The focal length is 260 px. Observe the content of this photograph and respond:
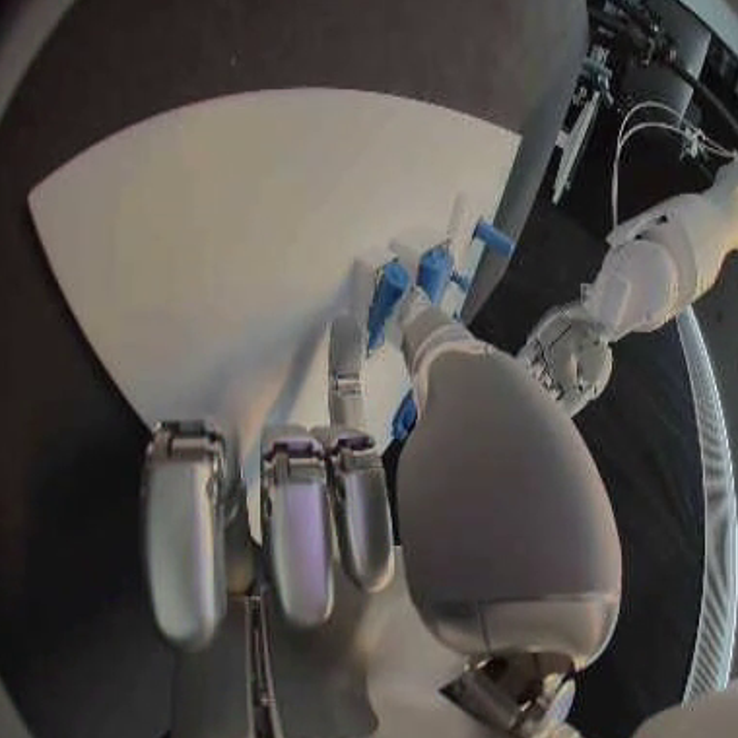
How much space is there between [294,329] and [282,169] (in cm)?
5.9

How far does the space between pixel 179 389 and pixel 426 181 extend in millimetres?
156

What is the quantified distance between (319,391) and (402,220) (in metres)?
0.100

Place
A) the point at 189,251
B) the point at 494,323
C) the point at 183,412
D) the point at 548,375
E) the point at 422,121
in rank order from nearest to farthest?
the point at 189,251 → the point at 183,412 → the point at 422,121 → the point at 548,375 → the point at 494,323

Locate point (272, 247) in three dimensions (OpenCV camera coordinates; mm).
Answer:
(-36, -36, 90)

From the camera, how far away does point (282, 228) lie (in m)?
0.089

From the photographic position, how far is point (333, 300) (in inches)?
5.29

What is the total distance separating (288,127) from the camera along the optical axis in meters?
0.069

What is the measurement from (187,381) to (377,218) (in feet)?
0.350

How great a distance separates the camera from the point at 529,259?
117.9cm

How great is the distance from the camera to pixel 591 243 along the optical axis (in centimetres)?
111.5

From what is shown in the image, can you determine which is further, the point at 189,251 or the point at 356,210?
the point at 356,210

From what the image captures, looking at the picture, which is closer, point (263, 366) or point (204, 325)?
point (204, 325)

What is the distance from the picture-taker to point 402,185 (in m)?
0.131

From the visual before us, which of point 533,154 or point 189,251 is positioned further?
point 533,154

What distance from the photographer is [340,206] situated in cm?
10.6

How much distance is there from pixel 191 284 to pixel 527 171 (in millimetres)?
490

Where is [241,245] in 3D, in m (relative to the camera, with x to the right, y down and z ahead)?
(-0.043, -0.033, 0.079)

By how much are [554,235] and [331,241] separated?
160.7 cm

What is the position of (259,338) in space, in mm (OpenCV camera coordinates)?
(-46, -11, 105)

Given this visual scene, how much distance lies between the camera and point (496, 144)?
0.196 metres

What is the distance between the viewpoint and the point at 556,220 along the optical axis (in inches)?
46.94

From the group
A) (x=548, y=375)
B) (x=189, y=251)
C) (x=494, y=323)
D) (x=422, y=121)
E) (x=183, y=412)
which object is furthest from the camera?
(x=494, y=323)
